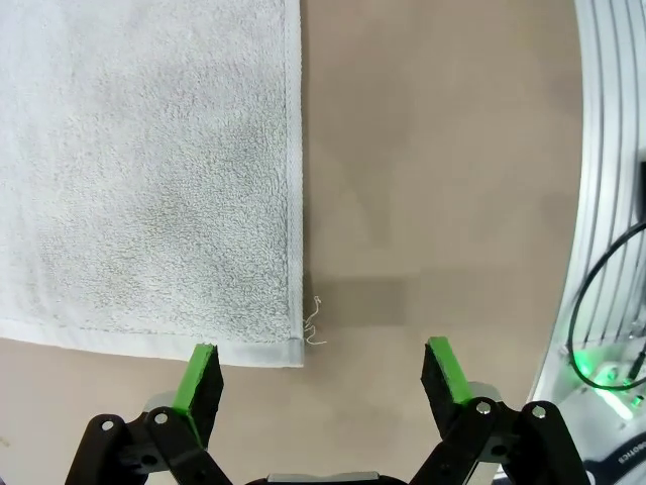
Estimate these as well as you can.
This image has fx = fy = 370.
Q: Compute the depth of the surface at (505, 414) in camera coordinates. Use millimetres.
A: From the lens, the surface at (505, 414) is about 95mm away.
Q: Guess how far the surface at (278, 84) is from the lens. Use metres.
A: In camera coordinates, the surface at (278, 84) has a depth of 0.15m.
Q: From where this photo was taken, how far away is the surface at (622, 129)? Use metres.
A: Relative to the camera, the surface at (622, 129) sits at a depth of 0.28m.
